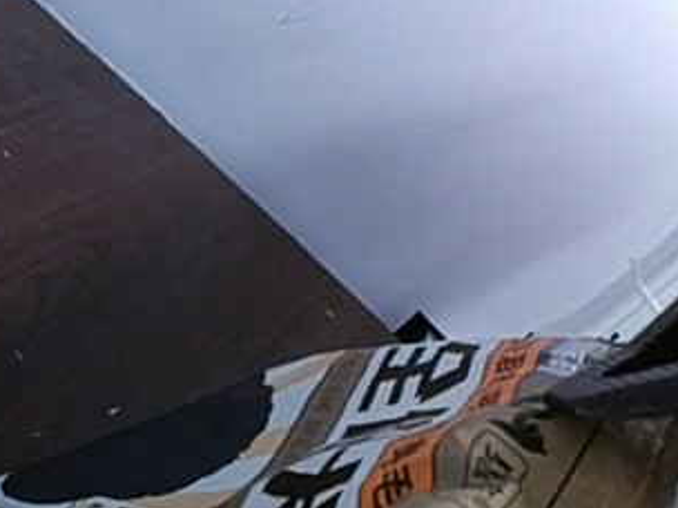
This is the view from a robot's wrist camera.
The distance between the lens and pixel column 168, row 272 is 22.9 in.
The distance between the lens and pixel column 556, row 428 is 6.8 in.
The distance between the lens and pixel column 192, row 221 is 26.0 in.
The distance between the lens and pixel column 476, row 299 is 31.9 in.
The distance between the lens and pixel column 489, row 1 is 28.1 in.
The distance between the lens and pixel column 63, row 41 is 29.0 in.
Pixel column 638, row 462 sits 6.7 in from the camera.
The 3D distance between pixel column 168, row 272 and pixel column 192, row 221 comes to 3.5 in.
